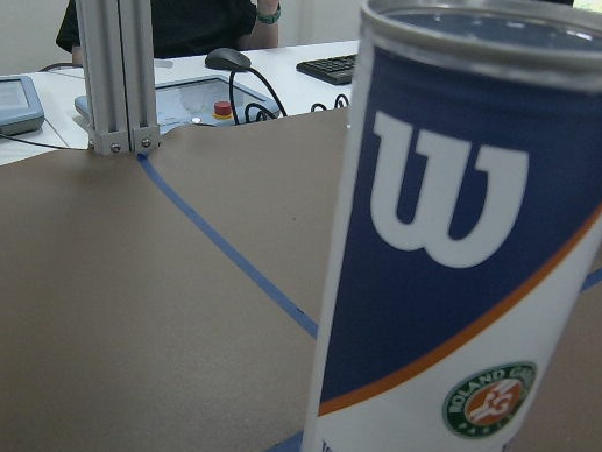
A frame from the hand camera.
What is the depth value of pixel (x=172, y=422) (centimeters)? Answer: 27.9 cm
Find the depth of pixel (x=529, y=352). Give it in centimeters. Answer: 14.6 cm
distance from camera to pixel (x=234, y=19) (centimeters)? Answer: 152.8 cm
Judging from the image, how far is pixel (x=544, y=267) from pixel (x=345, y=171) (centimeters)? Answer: 5.6 cm
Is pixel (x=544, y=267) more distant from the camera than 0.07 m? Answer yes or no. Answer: yes
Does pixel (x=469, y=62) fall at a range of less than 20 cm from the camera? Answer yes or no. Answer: yes
